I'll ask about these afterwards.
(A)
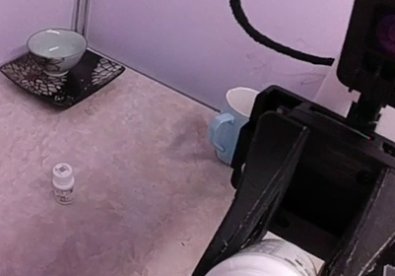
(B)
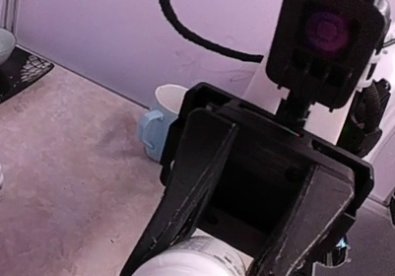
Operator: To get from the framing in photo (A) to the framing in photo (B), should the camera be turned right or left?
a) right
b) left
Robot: a)
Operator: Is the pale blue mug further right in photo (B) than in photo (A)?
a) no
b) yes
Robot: a)
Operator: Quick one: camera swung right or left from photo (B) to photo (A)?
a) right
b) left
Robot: b)
